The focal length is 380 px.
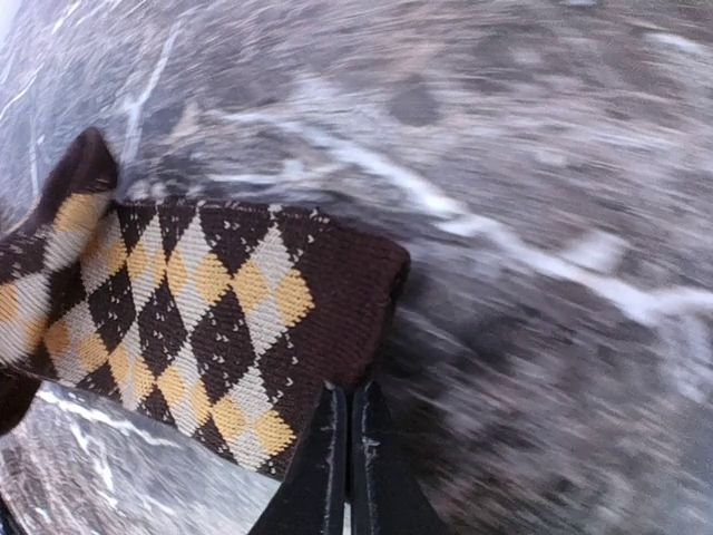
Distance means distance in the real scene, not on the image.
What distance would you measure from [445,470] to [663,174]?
0.092 meters

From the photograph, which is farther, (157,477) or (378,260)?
(157,477)

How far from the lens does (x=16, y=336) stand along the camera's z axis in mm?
95

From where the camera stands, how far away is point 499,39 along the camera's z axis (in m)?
0.085

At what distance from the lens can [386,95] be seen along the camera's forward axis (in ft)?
0.319

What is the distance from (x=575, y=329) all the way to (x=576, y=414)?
2.0 cm

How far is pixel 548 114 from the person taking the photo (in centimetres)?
8.0

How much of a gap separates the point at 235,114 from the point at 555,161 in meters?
0.098

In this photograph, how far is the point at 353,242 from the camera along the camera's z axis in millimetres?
92

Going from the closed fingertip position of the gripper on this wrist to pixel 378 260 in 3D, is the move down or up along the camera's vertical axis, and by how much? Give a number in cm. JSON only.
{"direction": "up", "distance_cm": 3.2}

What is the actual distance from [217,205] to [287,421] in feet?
0.213

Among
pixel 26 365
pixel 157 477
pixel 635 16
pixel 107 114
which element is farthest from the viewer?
pixel 107 114

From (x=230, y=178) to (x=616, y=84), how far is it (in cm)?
11.6

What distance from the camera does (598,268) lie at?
0.075 m

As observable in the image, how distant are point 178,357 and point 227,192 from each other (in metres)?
0.054

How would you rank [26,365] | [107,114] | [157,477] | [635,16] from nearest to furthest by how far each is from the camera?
[635,16] → [26,365] → [157,477] → [107,114]

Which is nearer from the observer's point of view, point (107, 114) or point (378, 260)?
point (378, 260)

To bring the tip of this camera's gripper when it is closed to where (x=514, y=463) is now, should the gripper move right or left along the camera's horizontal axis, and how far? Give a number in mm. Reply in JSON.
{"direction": "right", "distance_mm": 40}

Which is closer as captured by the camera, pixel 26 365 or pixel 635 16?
pixel 635 16

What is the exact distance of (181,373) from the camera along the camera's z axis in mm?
109

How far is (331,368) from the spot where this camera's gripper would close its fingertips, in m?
0.013

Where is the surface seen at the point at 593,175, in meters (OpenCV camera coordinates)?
(0.059, -0.022, 0.076)

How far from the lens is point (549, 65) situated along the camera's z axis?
3.15 inches

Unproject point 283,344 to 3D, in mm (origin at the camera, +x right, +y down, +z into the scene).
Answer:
(-16, 20, 97)

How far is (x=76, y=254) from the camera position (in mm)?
109

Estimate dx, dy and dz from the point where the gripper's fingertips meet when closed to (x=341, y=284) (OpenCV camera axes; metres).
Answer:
(-0.002, -0.026, 0.012)

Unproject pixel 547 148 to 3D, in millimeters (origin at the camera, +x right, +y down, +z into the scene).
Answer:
(49, -29, 80)
